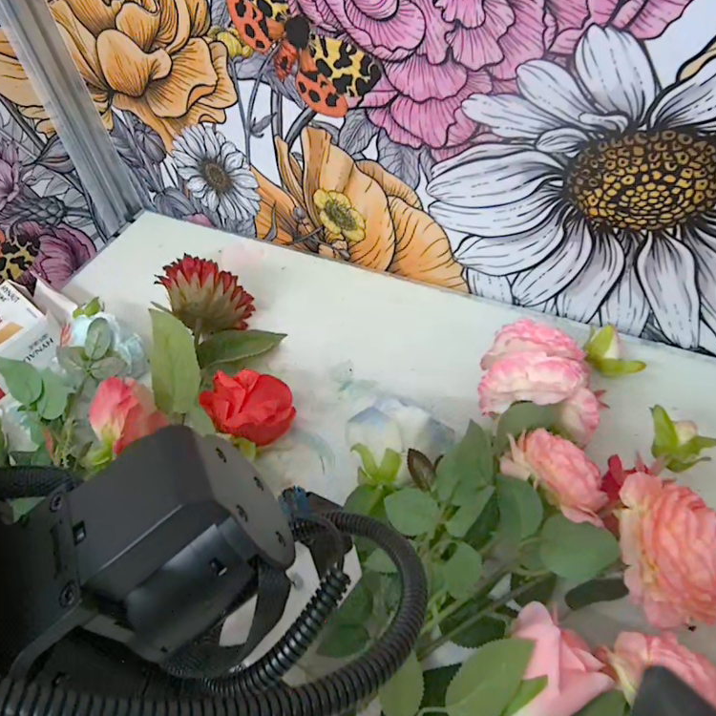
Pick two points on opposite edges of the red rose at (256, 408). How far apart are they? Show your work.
Actual span ~ 7.0 cm
Edges: (210, 391), (292, 421)
Span in pixels = sqrt((292 - 210)**2 + (421 - 391)**2) = 87 px
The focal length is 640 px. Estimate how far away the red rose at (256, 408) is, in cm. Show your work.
Depth = focal length * actual span / span in pixels = 640 * 7.0 / 87 = 51.5 cm
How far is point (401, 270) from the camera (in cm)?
65.4
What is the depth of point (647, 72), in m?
0.397
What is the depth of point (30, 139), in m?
0.743
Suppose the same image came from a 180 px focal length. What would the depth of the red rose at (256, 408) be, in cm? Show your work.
Depth = focal length * actual span / span in pixels = 180 * 7.0 / 87 = 14.5 cm
